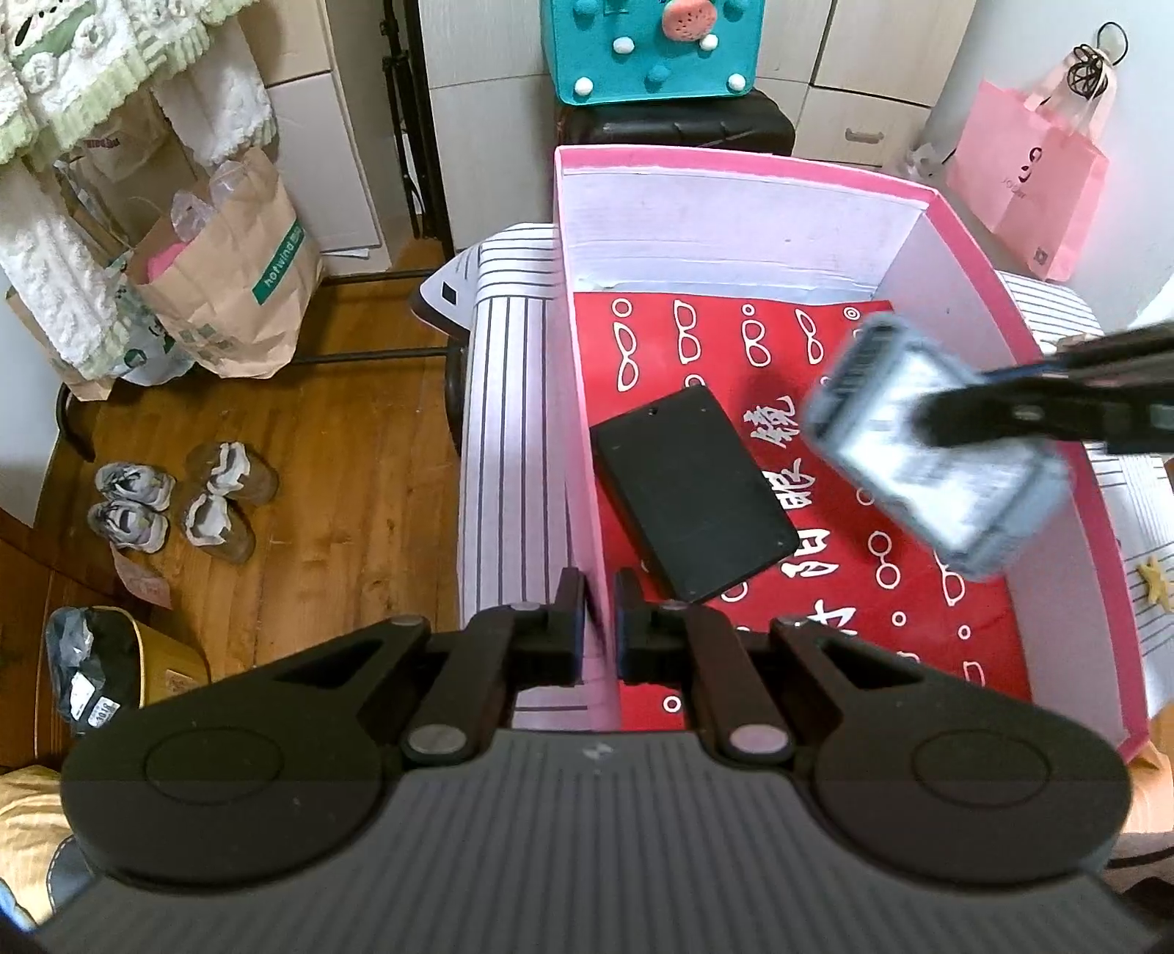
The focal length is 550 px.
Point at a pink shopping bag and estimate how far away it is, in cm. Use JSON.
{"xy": [1004, 160], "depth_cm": 66.4}
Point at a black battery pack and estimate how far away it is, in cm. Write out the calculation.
Pixel: (690, 494)
Endpoints: (644, 405), (739, 582)
Apparent span = √((739 − 644)² + (582 − 405)²) = 201 px
True span ≈ 9.0 cm
Depth = focal length × true span ÷ apparent span = 550 × 9.0 ÷ 201 = 24.6 cm
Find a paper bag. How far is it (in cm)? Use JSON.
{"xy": [234, 296], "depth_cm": 71.9}
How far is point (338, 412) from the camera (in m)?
1.022
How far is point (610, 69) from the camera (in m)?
0.613
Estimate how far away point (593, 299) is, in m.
0.284
